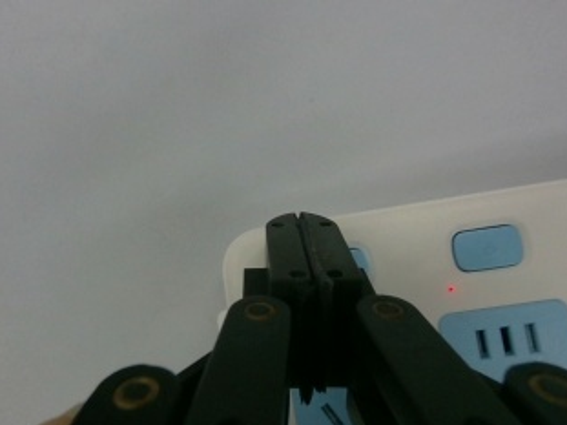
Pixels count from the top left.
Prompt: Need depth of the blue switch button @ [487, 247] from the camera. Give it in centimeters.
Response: 10.8cm

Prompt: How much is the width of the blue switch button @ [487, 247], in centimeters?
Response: 1.1cm

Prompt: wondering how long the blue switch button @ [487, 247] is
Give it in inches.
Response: 0.7in

